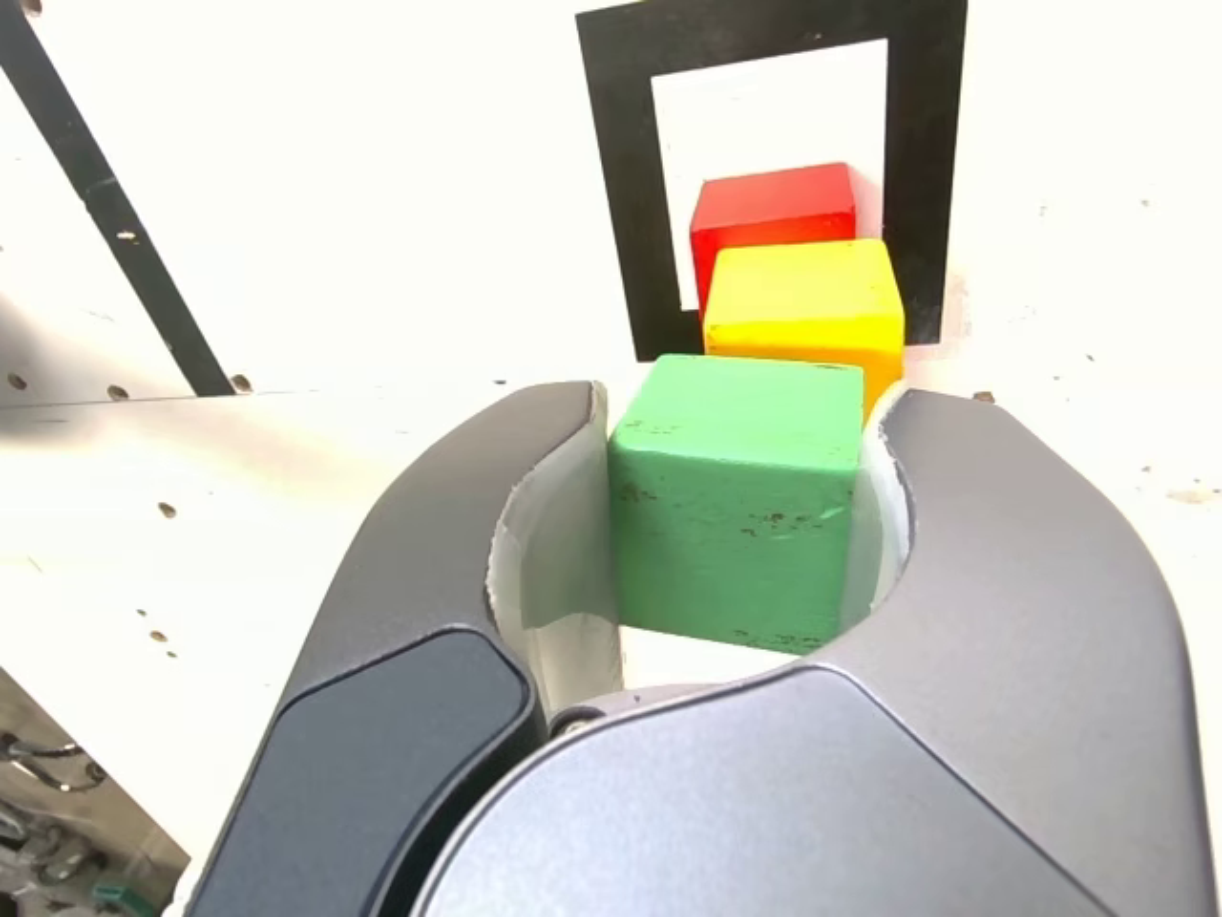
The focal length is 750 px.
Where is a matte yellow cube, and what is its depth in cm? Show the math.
Position in the image: (821, 300)
Edges: (703, 328), (904, 328)
Span in the image = 904 - 703 = 201 px
Physical span: about 4.0 cm
Distance from the camera = focal length * physical span / span in the image = 750 * 4.0 / 201 = 14.9 cm
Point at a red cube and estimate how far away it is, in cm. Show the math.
Position in the image: (795, 205)
Edges: (693, 251), (853, 228)
Span in the image = sqrt((853 - 693)^2 + (251 - 228)^2) = 162 px
Physical span: about 3.9 cm
Distance from the camera = focal length * physical span / span in the image = 750 * 3.9 / 162 = 18.1 cm
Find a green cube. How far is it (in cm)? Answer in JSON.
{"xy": [697, 524], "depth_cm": 11.4}
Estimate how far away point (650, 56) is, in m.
0.201
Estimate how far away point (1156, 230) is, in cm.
20.2
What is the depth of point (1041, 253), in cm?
21.1
